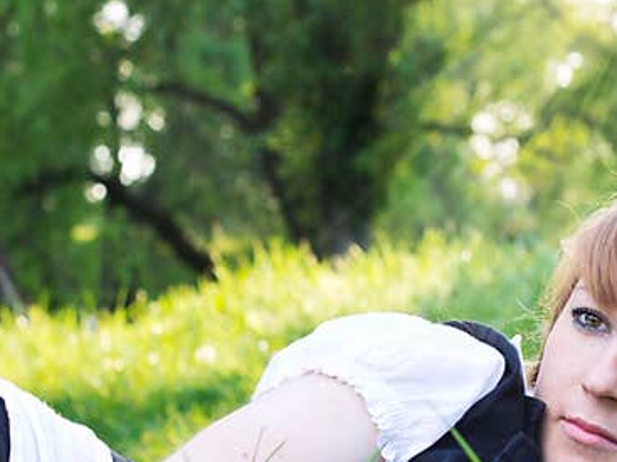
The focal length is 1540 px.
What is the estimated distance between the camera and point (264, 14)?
46.6 ft

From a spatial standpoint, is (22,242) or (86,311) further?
(22,242)

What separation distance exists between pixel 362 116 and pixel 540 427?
37.8 ft

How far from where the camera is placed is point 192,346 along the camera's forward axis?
5.62 m

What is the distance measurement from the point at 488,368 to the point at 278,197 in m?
12.5

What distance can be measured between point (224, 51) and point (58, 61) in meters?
1.87

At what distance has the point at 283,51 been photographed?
13.9 meters

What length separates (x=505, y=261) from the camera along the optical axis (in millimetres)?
5664

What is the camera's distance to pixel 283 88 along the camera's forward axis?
13969 mm

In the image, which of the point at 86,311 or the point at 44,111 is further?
the point at 44,111

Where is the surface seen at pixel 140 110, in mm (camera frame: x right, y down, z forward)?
(-2074, -1492, 19208)

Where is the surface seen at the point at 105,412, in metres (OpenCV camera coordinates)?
(-0.69, 0.62, 5.26)

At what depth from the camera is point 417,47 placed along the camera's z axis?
14.4 meters

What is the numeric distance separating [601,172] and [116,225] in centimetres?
738

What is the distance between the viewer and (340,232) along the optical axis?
14247 millimetres

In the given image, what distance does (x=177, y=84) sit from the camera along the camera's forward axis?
59.2ft

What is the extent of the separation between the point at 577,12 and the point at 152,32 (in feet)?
15.7

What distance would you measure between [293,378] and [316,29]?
452 inches

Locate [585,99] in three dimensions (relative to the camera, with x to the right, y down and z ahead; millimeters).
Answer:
(2575, -1216, 14305)

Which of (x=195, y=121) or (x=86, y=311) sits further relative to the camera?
(x=195, y=121)

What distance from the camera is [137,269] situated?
20.1 meters
